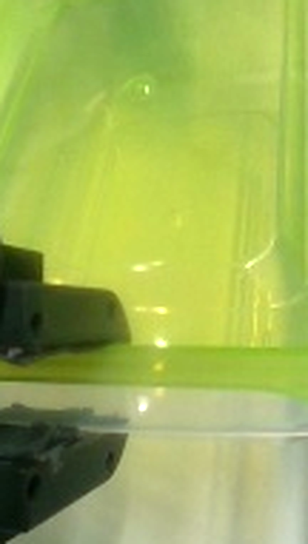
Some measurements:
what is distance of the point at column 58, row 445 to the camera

8.0cm.

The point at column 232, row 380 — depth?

8.8cm.

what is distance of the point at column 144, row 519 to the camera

14.4cm.

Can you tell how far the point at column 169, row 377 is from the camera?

8.9cm.

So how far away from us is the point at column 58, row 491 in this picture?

7.8cm.

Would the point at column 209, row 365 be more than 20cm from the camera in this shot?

No.

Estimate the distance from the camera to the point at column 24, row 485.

7.0cm.

